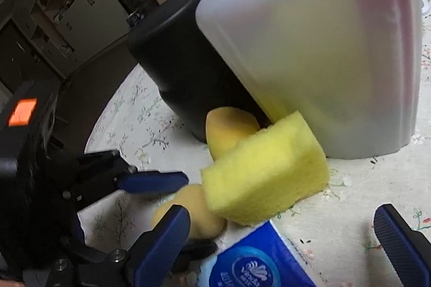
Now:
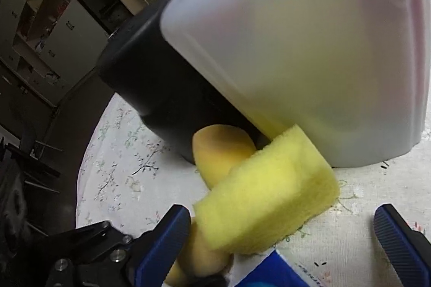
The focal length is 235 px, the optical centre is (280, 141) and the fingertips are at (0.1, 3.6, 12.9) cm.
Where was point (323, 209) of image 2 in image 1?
[314, 191]
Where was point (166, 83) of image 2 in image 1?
[190, 65]
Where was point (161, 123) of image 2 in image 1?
[178, 100]
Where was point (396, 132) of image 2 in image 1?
[386, 132]
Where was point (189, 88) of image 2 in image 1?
[208, 71]
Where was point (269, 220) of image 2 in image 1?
[264, 190]
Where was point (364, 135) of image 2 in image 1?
[356, 129]
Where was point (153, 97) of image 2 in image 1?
[174, 76]
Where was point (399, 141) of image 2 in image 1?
[388, 141]
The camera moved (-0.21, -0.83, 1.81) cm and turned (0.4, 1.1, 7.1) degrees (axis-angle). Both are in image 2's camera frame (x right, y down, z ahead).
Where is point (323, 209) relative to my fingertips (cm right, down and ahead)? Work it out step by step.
Same point in image 1: (314, 191)
Lens distortion: small
With the camera's turn undone = (314, 191) rotated by (-0.4, -1.1, -7.1) degrees = (315, 188)
Disparity in y = 188 − 209 = -21 px
Pixels from centre = 188 − 141 = 47 px
Depth = (focal length × move down − pixels from centre × move ahead) ÷ disparity = (235 × (-0.83) − 47 × 1.81) ÷ (-21) = (-195.05 − 85.07) ÷ (-21) = -280.12 ÷ (-21) = 13.3 cm
Right of the camera ≈ 2.5 cm
Down from the camera ≈ 4.0 cm
From the fingertips = (right, down, depth) − fingertips = (2.5, 4.0, 13.3) − (0.1, 3.6, 12.9) = (2.4, 0.4, 0.4) cm
Would closing now pinch that exact spot? maybe
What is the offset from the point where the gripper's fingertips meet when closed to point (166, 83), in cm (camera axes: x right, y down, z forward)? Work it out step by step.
Same point in image 1: (190, 65)
Lens distortion: too large to triangulate
Depth ≈ 12.4 cm
Right of the camera ≈ -6.7 cm
Down from the camera ≈ -3.4 cm
From the fingertips = (right, down, depth) − fingertips = (-6.7, -3.4, 12.4) − (0.1, 3.6, 12.9) = (-6.8, -7.0, -0.5) cm
Would closing now pinch that exact spot? no
